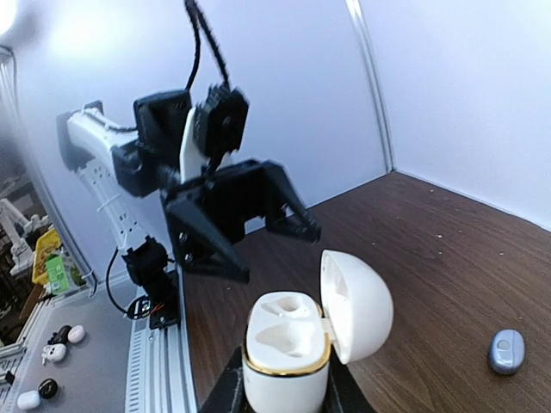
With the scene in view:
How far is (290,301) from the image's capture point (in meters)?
0.09

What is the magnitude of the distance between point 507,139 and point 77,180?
1038mm

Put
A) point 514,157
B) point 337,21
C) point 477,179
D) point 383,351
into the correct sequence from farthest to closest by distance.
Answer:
point 337,21
point 477,179
point 514,157
point 383,351

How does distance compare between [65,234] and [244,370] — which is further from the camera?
[65,234]

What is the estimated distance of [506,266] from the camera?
1.294 feet

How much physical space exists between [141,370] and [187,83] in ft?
2.10

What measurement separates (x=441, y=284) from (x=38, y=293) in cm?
121.2

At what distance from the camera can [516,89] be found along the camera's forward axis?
1.358 ft

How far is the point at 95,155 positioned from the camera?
0.39 meters

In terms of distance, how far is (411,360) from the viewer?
323 millimetres

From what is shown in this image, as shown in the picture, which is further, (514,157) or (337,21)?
(337,21)

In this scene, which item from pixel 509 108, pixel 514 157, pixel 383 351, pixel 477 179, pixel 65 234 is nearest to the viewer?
pixel 383 351

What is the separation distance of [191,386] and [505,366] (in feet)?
1.43

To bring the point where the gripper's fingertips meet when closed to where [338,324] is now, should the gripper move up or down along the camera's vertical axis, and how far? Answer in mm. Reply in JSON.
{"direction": "up", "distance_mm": 19}

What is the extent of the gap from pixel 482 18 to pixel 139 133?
25.58 inches

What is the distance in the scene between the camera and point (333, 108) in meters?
0.83

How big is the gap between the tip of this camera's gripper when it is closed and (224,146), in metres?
0.17

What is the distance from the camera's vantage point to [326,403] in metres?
0.07

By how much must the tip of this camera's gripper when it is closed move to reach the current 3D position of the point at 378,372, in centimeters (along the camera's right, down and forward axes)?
(12.9, 16.6, 23.5)

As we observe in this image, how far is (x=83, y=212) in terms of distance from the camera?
67.6 cm

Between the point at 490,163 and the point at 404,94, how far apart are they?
323 mm

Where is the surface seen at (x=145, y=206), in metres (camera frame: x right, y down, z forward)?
(-0.366, 0.004, 0.739)

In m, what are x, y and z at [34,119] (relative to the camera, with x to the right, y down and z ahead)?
(-0.646, -0.225, 0.556)

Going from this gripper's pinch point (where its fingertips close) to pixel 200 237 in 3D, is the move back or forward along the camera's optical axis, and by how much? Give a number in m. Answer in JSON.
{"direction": "forward", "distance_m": 0.108}

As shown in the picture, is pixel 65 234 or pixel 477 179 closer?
pixel 477 179

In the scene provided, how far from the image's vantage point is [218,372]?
394mm

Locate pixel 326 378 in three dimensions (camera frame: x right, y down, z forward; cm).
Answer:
(1.3, 4.7, 6.9)
